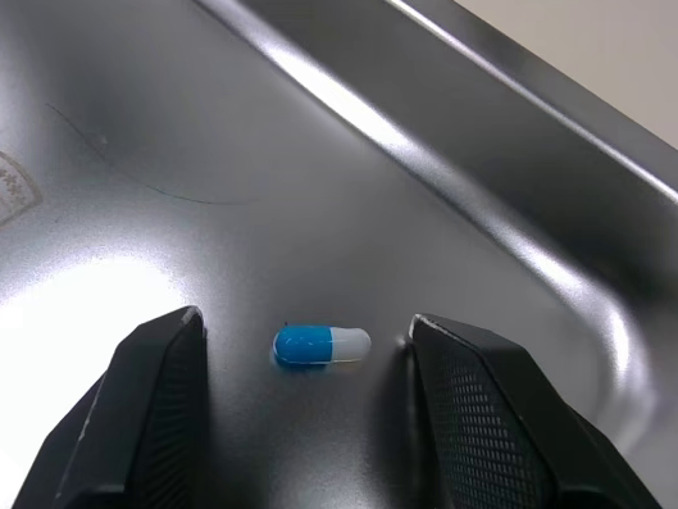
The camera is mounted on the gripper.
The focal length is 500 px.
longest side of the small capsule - 21 mm
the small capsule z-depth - 99 mm
